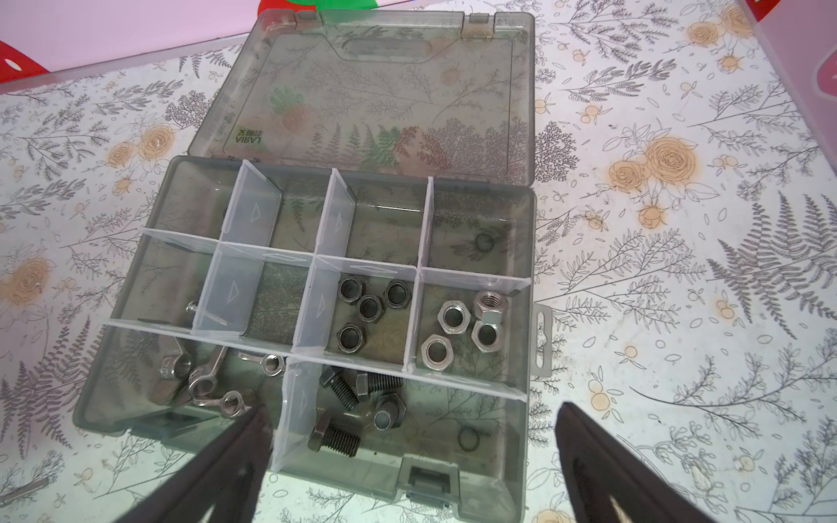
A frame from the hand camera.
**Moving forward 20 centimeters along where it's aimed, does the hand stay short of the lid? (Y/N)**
Y

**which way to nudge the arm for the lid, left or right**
left

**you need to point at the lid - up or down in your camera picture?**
up

